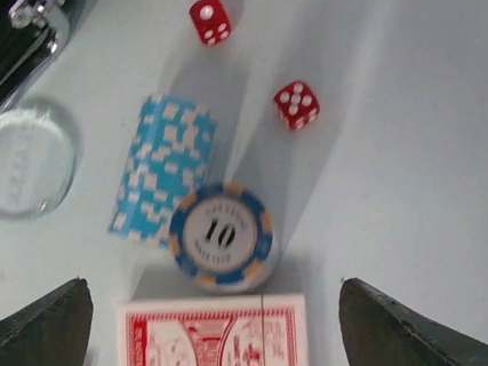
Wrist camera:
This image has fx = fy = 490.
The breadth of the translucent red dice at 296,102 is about 1.9 cm.
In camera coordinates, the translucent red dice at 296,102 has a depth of 23.7 cm.
